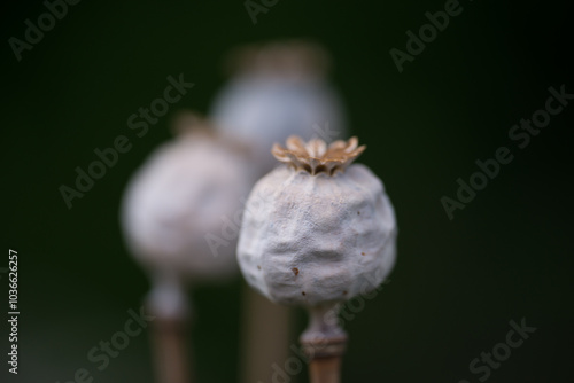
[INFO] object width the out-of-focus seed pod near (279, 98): 4cm
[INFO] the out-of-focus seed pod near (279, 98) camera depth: 31cm
